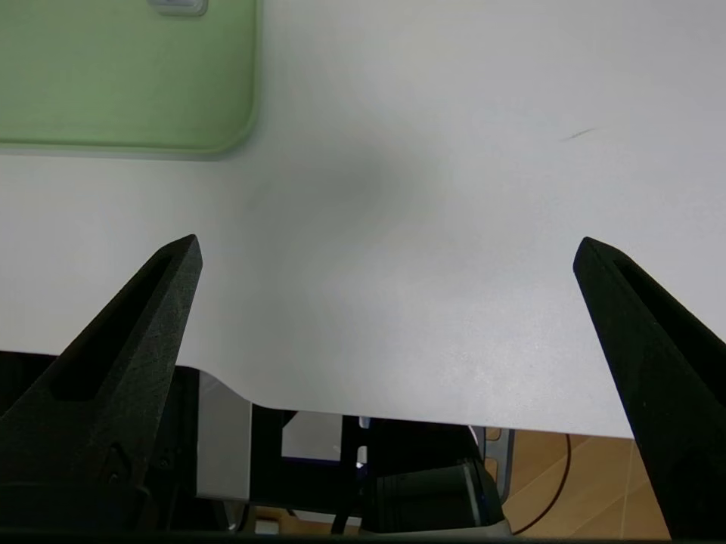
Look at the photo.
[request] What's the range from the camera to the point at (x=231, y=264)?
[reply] about 324 millimeters
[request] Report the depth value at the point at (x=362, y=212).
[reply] about 316 millimeters
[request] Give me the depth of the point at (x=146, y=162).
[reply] about 322 millimeters
